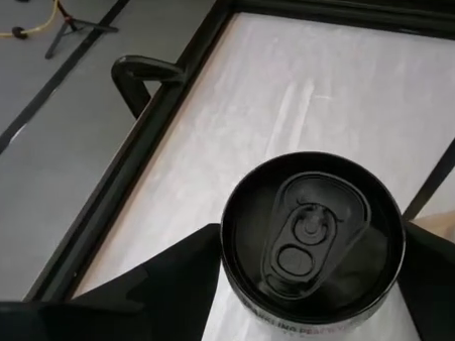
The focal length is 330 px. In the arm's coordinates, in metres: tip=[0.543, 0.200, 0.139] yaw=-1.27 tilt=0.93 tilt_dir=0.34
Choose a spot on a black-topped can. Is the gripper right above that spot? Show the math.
Black-topped can: pixel (315, 240)
Spot straight below the gripper: (304, 236)
Error right in the image ~ 0.002 m
Error up in the image ~ -0.007 m
Image right, in the arm's axes = (cos(yaw), sin(yaw)) = (cos(-1.27), sin(-1.27)) = (0.296, -0.955)
Image up, in the arm's axes = (-sin(yaw), cos(yaw)) = (0.955, 0.296)
Move = error right * image right + error up * image up = 0.002 * (0.296, -0.955) + (-0.007) * (0.955, 0.296) = (-0.006, -0.004) m
New position = tip + move = (0.543, 0.200) + (-0.006, -0.004) = (0.537, 0.196) m
Distance to move = sqrt((-0.006)**2 + (-0.004)**2) = 0.007 m
Lined up (within 0.02 m)? 0.007 < 0.02, so yes
